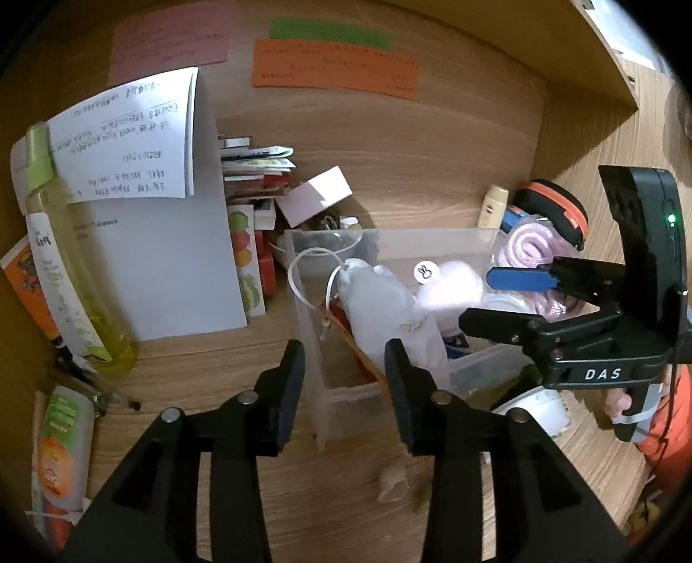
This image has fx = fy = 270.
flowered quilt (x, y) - no flowered quilt in this image
